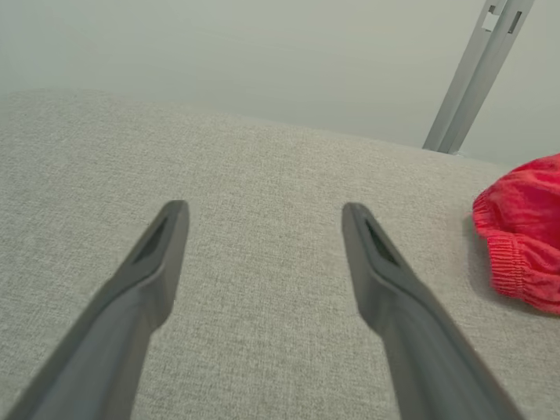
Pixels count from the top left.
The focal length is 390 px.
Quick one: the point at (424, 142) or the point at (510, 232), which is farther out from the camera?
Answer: the point at (424, 142)
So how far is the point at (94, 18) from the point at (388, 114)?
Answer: 57.2 centimetres
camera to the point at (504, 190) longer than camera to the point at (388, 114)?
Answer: no
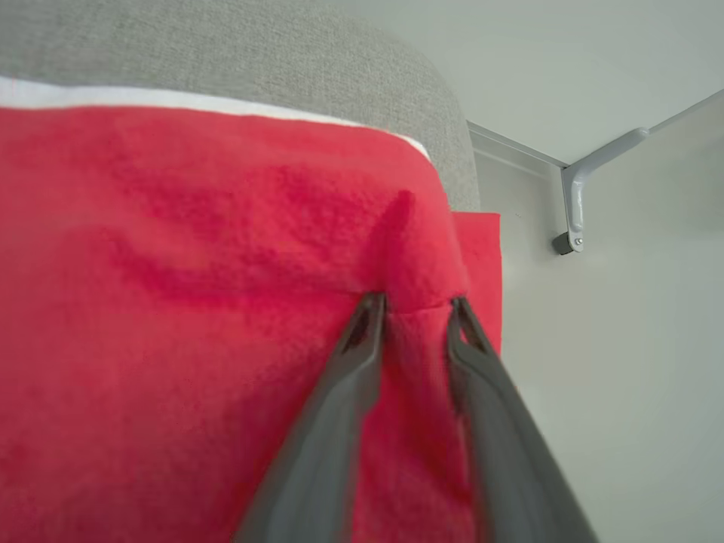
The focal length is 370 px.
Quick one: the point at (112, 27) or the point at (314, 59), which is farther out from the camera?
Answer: the point at (314, 59)
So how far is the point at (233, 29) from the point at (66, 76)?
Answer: 8.5 centimetres
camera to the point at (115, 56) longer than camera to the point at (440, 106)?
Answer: no
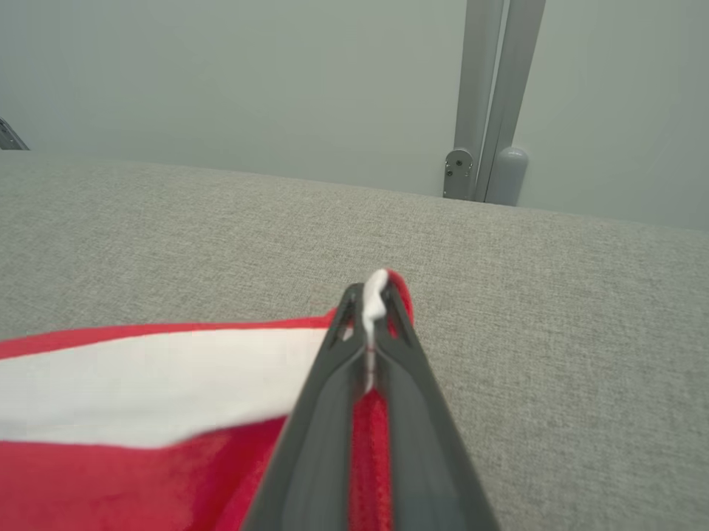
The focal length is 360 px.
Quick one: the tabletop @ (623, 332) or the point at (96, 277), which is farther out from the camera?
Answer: the point at (96, 277)
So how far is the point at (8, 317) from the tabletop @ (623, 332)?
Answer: 29.6 centimetres
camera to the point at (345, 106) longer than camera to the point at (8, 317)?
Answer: yes
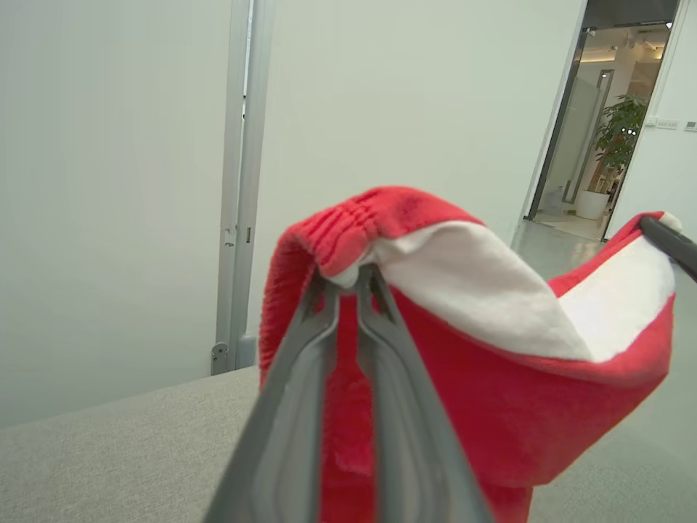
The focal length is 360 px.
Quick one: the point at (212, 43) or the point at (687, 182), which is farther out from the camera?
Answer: the point at (687, 182)
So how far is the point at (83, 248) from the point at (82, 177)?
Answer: 11.8 centimetres
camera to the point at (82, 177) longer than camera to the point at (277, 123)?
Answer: no
